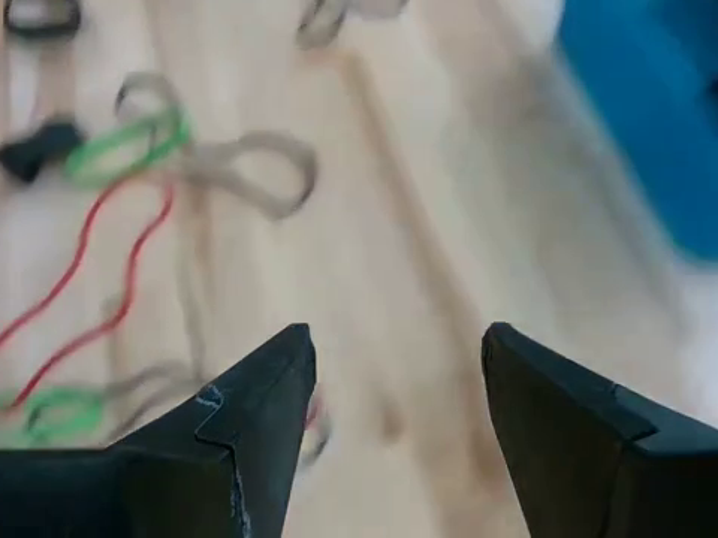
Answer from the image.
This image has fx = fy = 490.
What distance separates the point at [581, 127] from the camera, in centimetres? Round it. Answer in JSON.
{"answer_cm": 27}
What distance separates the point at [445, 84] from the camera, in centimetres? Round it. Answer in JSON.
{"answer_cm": 29}
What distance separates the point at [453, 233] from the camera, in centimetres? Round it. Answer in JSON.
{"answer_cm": 25}
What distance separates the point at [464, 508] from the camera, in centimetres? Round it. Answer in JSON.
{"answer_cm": 21}
